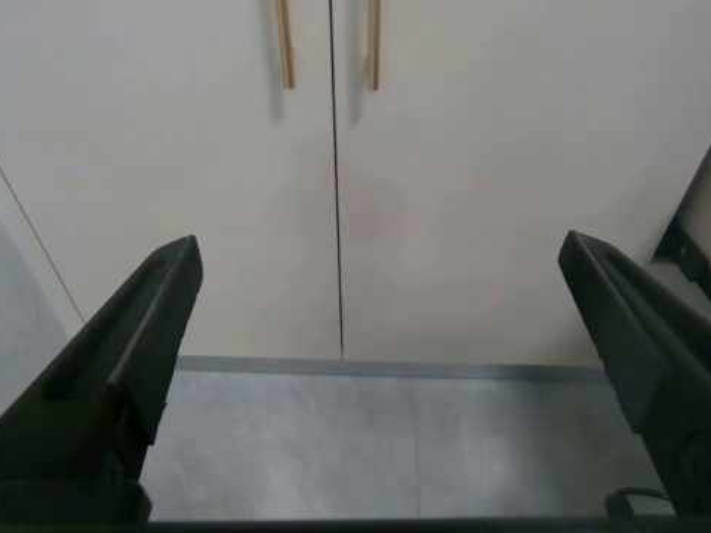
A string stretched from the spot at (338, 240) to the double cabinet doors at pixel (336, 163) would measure 11.4 cm.
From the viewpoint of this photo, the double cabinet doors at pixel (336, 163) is 55.9 cm away.
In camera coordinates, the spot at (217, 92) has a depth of 50.3 cm.
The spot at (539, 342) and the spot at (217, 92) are 59.1 cm apart.
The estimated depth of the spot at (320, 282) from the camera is 68.5 cm.
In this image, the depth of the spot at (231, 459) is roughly 79.4 cm.
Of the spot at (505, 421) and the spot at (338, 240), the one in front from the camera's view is the spot at (338, 240).
